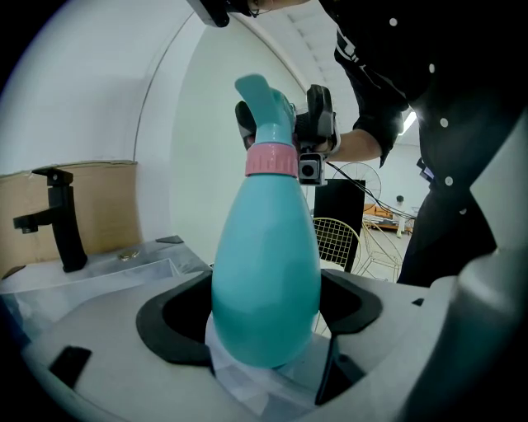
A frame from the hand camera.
the pink collar overall length: 35 millimetres
direct distance the teal plastic spray bottle located at column 269, row 271–the pink collar located at column 272, row 159: 66 millimetres
viewer distance to the teal plastic spray bottle: 62 millimetres
